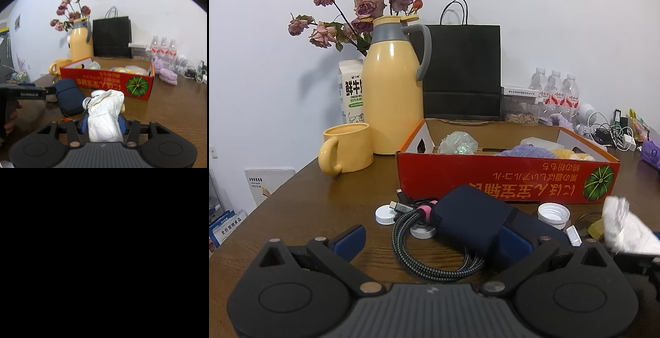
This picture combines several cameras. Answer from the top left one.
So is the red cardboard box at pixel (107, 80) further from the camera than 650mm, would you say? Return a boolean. false
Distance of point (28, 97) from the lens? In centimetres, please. About 13.2cm.
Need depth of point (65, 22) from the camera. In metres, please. Depth: 0.531m.
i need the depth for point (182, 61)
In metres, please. Approximately 0.435m.
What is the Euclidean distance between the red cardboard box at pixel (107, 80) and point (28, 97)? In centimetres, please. Roughly 20.4cm in a straight line.
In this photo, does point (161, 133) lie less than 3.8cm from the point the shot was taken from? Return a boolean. false
